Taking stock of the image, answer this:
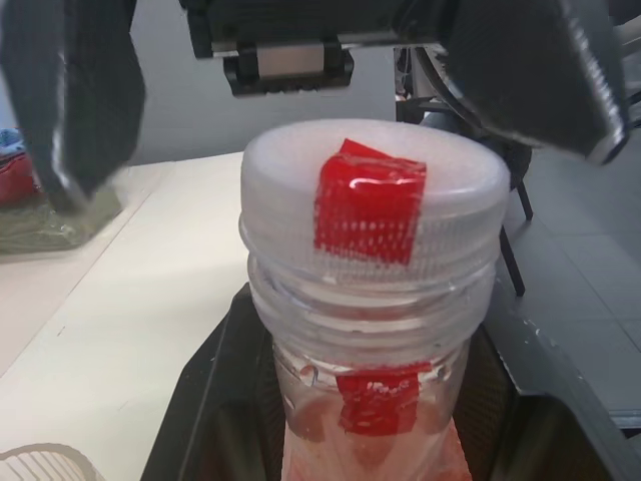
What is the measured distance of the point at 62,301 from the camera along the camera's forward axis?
0.372m

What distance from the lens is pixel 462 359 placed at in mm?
62

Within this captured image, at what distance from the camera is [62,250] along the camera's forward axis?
1.478 feet

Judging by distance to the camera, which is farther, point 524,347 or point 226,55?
point 226,55

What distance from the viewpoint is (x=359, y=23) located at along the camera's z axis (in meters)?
0.100

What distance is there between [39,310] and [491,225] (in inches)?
16.71

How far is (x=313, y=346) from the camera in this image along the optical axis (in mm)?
57

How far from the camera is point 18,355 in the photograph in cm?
31.7

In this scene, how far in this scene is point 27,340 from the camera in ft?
1.086

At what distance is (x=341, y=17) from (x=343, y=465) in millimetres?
100

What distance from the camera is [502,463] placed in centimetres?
5.8

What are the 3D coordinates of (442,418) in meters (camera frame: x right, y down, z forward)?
(0.020, 0.029, 0.064)

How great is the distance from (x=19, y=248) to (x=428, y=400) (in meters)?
0.528

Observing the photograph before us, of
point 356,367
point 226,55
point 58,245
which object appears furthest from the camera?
point 58,245

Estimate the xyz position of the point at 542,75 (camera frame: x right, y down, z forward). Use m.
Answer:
(0.037, -0.027, 0.064)

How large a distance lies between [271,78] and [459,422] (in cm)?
9.8

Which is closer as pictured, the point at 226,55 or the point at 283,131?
the point at 283,131

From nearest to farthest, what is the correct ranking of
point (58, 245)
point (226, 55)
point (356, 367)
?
point (356, 367), point (226, 55), point (58, 245)

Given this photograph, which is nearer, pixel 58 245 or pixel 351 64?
pixel 351 64

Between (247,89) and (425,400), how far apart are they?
9.7 centimetres

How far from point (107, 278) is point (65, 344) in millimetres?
88

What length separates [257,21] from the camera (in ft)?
0.326

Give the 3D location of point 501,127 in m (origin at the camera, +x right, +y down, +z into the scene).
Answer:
(0.033, -0.021, 0.072)
